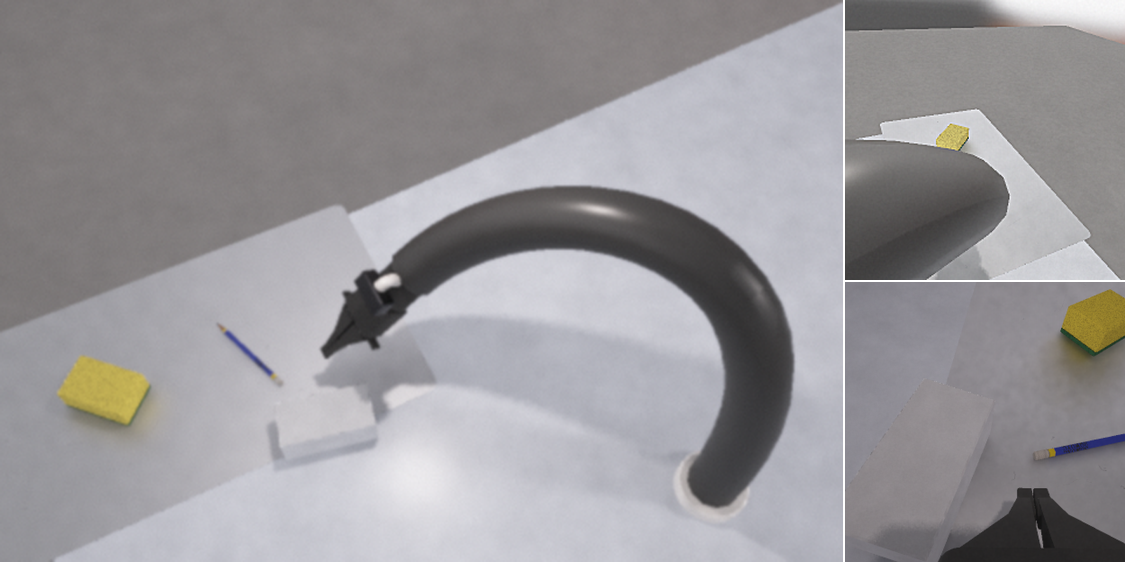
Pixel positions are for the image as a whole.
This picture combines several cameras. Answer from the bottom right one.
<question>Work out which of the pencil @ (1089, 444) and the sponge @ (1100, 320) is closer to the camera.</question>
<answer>The pencil.</answer>
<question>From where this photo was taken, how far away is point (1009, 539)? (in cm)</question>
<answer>Roughly 8.5 cm.</answer>
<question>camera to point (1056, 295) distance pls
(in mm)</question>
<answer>Roughly 427 mm.</answer>
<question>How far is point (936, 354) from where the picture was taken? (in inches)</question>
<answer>Roughly 12.6 in.</answer>
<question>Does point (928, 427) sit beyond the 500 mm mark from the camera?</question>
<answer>No.</answer>
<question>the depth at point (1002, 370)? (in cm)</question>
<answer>Roughly 31.2 cm.</answer>
